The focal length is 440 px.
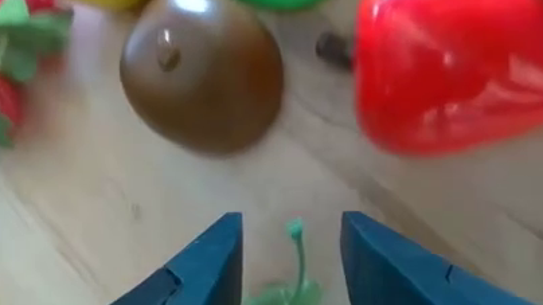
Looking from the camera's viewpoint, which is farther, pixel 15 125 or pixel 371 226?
pixel 15 125

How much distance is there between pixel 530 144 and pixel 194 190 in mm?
100

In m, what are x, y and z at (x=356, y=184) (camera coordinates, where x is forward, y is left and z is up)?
(0.131, -0.025, -0.010)

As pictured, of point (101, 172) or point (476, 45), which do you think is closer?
point (476, 45)

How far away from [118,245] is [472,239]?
0.112 m

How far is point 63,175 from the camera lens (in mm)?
158

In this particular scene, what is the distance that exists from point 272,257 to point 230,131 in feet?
0.137

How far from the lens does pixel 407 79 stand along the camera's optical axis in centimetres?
10.9

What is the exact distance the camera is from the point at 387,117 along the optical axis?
11.5 cm

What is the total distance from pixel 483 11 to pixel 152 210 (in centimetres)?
11.4

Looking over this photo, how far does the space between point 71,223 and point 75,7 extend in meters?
0.081

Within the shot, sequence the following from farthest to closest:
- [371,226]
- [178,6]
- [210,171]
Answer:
[210,171]
[178,6]
[371,226]

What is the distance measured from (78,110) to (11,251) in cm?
6.0

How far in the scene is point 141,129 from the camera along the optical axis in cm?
15.1

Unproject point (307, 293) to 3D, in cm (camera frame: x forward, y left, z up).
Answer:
(12.6, -1.0, -4.1)

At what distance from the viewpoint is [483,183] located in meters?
0.123

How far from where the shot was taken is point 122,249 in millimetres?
149

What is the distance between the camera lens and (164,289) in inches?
2.56

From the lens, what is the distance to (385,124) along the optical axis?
117 millimetres

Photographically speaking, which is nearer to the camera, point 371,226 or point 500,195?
point 371,226

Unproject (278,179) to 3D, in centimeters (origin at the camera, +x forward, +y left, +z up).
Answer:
(13.7, -0.2, -0.8)

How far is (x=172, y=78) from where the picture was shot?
0.117 meters

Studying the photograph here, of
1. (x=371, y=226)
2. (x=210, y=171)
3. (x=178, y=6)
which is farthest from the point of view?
(x=210, y=171)
